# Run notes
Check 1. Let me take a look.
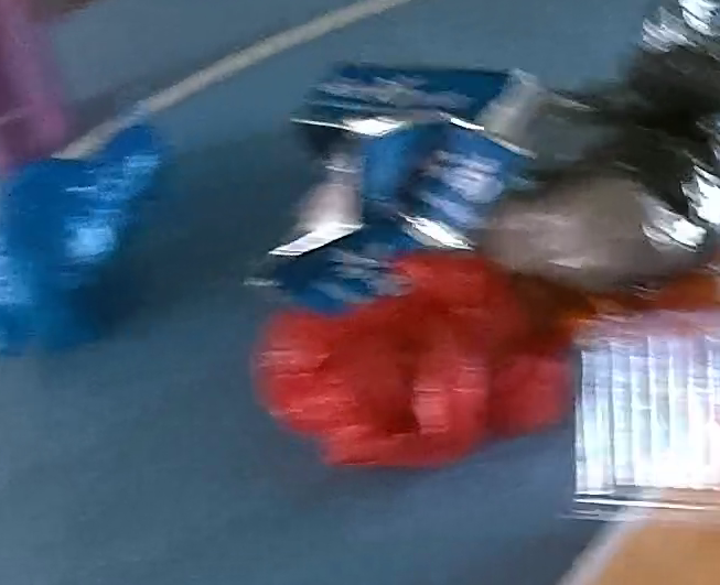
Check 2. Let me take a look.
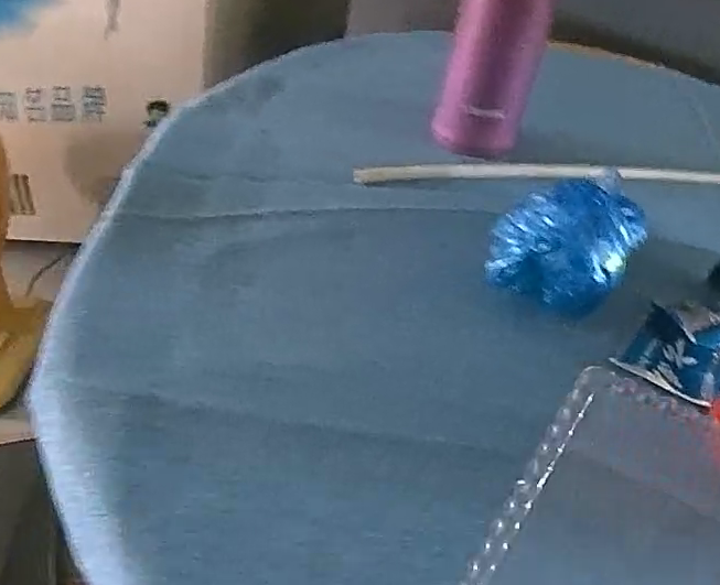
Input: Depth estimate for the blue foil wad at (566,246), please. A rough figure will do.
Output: 32 centimeters.
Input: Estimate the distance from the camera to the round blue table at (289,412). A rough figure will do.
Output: 29 centimeters.
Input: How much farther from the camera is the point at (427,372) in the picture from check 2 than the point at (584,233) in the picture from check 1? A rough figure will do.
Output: 13 centimeters.
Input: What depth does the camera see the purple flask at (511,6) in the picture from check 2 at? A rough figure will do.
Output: 42 centimeters.
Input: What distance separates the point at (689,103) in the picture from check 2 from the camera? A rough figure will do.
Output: 69 centimeters.
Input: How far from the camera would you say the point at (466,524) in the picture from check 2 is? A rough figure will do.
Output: 25 centimeters.
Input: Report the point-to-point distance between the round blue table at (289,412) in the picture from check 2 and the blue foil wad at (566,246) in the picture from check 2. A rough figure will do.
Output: 15 centimeters.
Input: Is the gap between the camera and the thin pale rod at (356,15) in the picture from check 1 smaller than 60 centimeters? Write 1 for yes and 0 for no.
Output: 1
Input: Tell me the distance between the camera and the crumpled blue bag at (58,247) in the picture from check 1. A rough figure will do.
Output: 22 centimeters.
